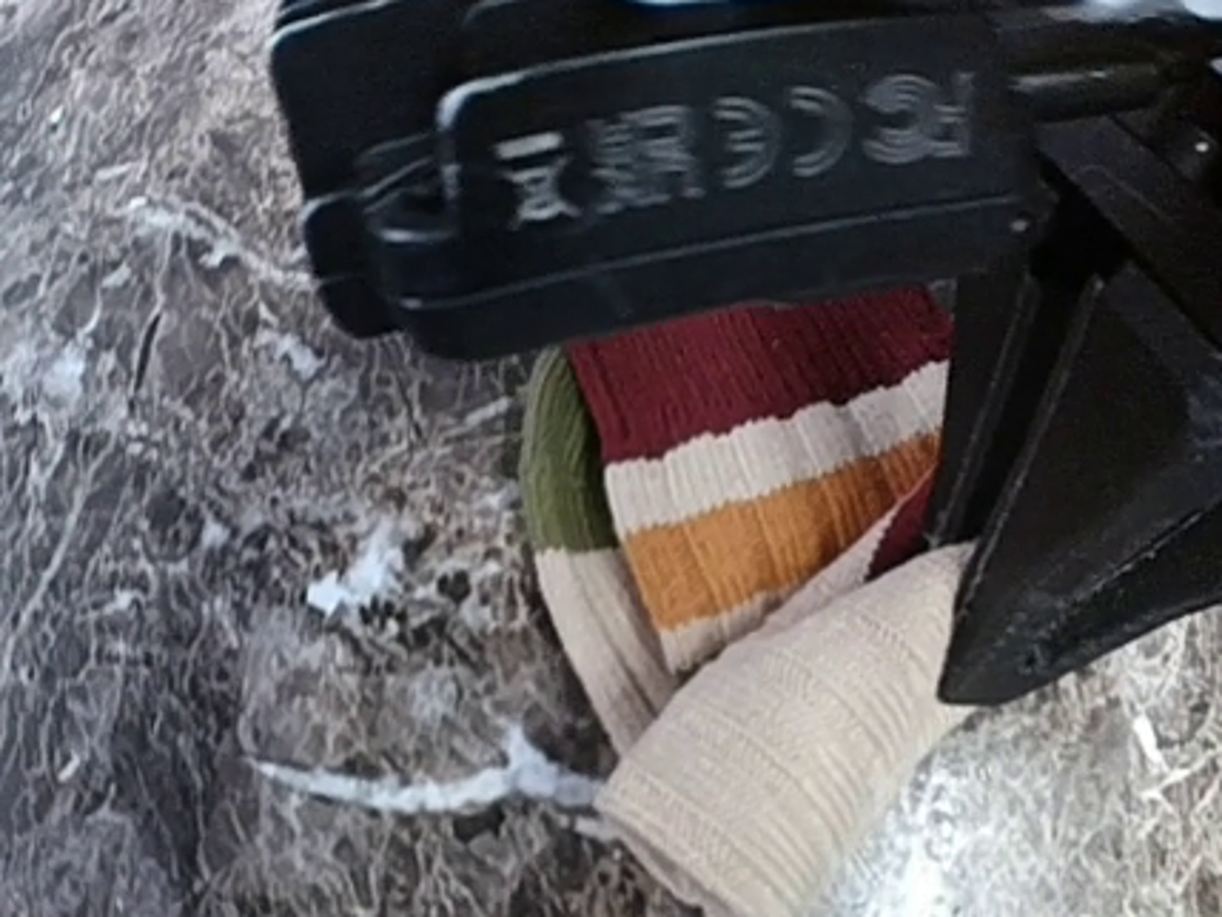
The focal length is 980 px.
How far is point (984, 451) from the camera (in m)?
0.122
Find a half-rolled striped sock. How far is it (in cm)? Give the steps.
Position in the image: (585, 579)
Edges: (538, 566), (616, 541)
Size in the image = √((616 − 538)² + (566 − 541)²) = 82 px
True size ≈ 1.4 cm
Depth = focal length × true size / size in the image = 980 × 1.4 / 82 = 16.7 cm
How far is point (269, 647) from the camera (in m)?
0.161
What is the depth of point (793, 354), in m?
0.162
